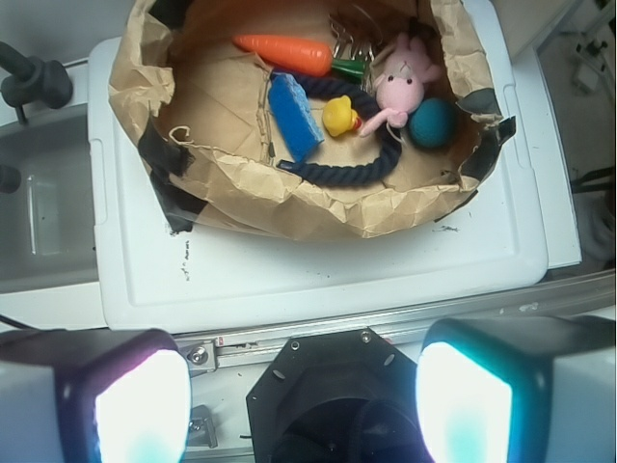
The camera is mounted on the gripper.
[request] If you measured straight from the surface at (567,234) to the surface at (404,153) with a ruler, what would you get?
[reply] approx 175mm
[request] Please tell me the depth of the surface at (521,176) as seen from the camera.
[reply] Around 282mm.
[request] The surface at (343,66) is less than 400mm from camera, true?
[reply] Yes
[request] From the camera, how far is the surface at (404,153)?
[reply] It's about 276mm away.
[request] The surface at (140,275) is how far from the camera?
[reply] Somewhere near 287mm.
